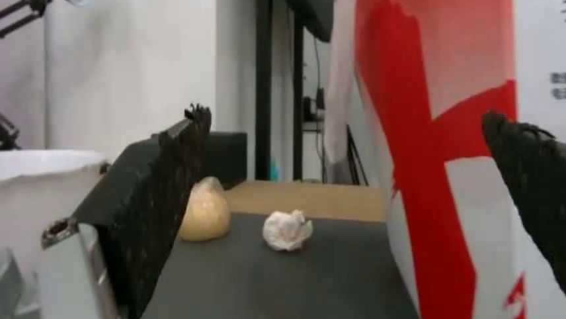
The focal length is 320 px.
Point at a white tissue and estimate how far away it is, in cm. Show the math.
Position in the image: (287, 230)
Edge pixels: (262, 230), (312, 230)
Size in the image = 312 - 262 = 50 px
True size ≈ 6.9 cm
Depth = focal length × true size / size in the image = 320 × 6.9 / 50 = 44.2 cm
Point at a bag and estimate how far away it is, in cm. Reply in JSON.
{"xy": [498, 5], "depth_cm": 17.3}
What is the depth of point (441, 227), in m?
0.19
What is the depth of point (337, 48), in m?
0.25
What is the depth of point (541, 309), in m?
0.16
